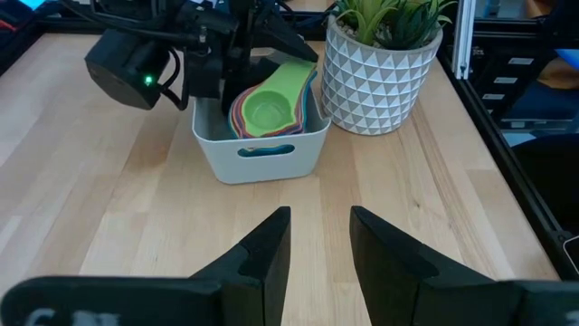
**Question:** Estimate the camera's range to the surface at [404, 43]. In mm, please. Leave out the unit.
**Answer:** 311

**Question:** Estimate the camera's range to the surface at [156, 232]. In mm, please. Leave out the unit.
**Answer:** 302

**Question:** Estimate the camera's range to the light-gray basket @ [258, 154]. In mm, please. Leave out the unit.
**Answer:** 309

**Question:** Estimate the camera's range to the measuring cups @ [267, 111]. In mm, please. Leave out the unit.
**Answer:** 314

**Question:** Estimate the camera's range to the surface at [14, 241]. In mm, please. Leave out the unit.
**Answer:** 289

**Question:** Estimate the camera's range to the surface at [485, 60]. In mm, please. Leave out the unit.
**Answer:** 578

